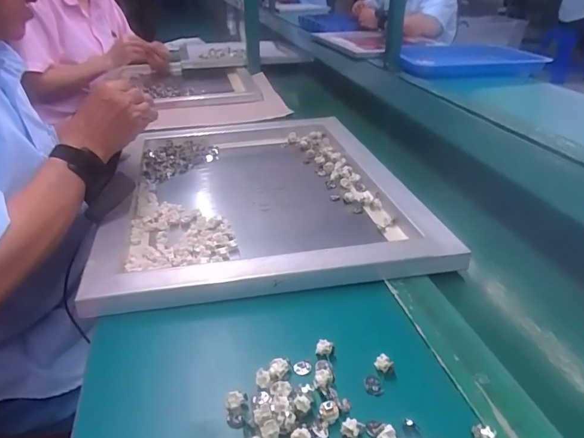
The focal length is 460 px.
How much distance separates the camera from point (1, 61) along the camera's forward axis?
55.5 centimetres

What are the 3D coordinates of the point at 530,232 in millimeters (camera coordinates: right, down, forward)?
(281, 16, 567)

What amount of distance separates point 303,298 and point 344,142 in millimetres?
409

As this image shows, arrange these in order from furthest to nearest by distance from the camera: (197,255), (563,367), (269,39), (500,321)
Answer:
(269,39) → (197,255) → (500,321) → (563,367)

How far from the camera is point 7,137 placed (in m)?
0.494

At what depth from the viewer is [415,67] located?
4.429ft

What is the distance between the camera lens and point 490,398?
37.9 cm

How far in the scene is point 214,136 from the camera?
887mm

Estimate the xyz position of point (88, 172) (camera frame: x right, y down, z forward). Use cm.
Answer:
(-24.2, -5.5, 53.7)

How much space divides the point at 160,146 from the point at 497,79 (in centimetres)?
105.2

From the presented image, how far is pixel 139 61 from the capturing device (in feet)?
4.784

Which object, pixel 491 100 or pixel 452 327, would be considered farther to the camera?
pixel 491 100

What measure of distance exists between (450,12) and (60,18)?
5.100 feet

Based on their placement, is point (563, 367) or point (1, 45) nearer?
point (563, 367)

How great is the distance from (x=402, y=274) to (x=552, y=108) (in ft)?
3.555

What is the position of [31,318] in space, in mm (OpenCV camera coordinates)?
(-341, 131, 586)

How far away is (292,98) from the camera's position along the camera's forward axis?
1523 mm

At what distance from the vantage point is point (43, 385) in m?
0.584

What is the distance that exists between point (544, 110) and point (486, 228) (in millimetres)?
936

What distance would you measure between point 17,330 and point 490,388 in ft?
1.790

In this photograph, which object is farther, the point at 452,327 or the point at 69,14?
the point at 69,14

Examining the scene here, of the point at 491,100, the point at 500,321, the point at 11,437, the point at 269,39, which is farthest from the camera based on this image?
the point at 269,39

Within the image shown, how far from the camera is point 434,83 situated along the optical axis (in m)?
1.301
